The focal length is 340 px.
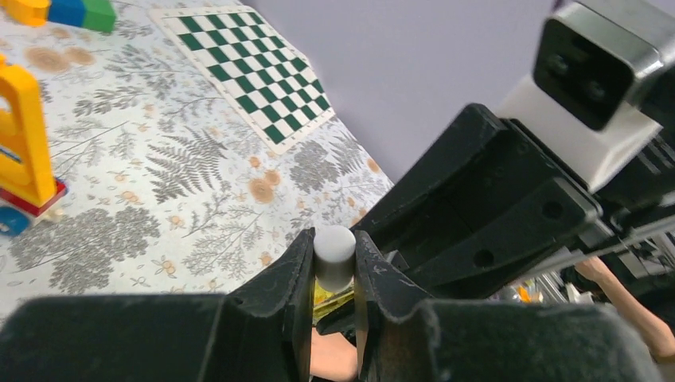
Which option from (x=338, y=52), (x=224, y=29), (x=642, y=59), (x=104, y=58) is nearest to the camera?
(x=642, y=59)

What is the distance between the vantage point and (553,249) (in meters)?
0.142

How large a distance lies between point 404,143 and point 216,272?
57.5 centimetres

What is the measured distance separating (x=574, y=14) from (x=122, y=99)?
1.688 feet

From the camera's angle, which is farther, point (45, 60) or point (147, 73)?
point (147, 73)

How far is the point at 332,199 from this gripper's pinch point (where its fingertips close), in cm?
51.8

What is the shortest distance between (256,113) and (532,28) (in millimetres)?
554

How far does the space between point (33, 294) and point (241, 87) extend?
0.467 meters

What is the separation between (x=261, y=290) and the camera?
81mm

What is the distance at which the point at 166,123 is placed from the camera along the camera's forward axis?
0.493m

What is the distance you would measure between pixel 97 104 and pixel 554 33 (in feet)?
1.640

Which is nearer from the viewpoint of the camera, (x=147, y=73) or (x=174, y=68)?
(x=147, y=73)

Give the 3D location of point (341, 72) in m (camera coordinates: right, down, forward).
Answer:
(0.005, -0.300, 0.842)

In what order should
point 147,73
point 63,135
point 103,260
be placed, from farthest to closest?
point 147,73 > point 63,135 > point 103,260

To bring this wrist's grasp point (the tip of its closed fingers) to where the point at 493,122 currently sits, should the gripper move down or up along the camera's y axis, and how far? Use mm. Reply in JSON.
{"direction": "up", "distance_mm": 51}

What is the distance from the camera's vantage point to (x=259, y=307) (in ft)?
0.227

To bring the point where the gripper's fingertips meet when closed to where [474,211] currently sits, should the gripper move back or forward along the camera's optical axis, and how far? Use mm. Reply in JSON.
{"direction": "forward", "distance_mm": 23}

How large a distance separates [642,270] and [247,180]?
101.0 cm

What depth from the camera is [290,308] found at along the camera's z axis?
0.067 metres

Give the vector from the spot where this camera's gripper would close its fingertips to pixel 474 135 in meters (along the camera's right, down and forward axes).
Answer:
(0.065, -0.046, 0.008)

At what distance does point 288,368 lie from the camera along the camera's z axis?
6.4 cm

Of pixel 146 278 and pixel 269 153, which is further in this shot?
pixel 269 153

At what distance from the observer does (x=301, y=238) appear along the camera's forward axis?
12.8 cm

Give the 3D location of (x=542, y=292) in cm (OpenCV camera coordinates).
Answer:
(72.7, 35.0, 121.2)

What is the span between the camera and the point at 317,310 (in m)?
0.150

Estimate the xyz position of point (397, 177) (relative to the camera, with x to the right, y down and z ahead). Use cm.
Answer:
(15.3, -4.6, 89.8)

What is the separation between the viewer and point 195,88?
56.7 centimetres
